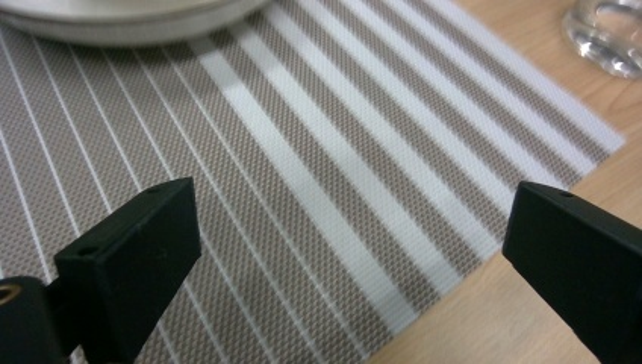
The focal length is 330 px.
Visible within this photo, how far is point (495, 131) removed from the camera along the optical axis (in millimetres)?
156

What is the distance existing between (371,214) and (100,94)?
0.443ft

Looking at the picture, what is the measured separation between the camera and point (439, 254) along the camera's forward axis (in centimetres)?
12.6

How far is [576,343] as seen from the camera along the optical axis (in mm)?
115

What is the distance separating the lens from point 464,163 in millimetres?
146

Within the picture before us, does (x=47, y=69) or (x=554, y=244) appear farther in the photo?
(x=47, y=69)

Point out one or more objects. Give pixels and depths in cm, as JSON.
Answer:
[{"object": "striped mat", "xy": [318, 188], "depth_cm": 13.6}]

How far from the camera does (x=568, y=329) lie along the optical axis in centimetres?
11.6

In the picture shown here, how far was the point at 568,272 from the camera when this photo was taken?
70mm

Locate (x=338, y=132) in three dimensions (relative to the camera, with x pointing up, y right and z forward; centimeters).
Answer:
(2.2, 0.8, 14.9)

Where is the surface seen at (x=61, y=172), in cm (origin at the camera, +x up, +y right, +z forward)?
(0.4, -10.5, 13.2)

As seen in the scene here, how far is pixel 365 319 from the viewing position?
0.374 feet

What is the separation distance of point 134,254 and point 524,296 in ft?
0.424

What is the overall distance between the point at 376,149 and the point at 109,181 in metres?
0.112

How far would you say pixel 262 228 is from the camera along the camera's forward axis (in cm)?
12.7

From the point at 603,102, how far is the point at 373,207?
14.0cm

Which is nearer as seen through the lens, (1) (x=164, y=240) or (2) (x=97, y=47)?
(1) (x=164, y=240)

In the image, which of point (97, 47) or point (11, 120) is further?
point (97, 47)
